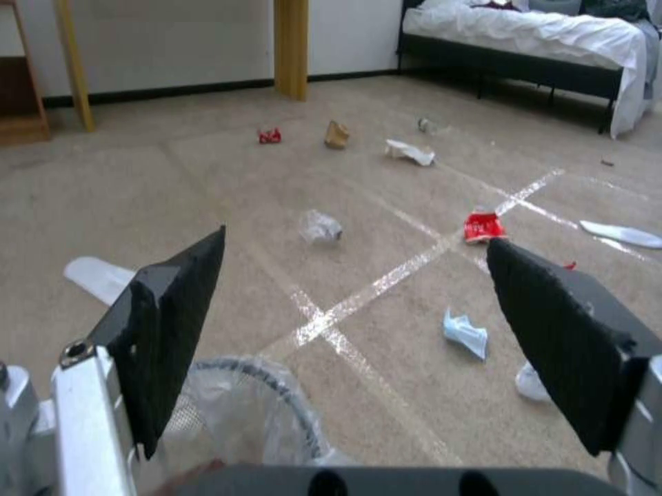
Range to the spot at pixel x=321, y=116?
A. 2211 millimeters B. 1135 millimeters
A. 2211 millimeters
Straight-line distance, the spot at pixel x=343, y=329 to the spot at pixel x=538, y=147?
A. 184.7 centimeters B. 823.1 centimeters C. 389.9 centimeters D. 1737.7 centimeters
A. 184.7 centimeters
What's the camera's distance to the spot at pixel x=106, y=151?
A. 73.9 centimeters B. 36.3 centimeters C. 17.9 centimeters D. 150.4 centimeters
D. 150.4 centimeters
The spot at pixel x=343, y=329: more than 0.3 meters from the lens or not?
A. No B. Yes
B. Yes
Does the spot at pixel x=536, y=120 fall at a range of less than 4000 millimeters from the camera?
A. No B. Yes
B. Yes
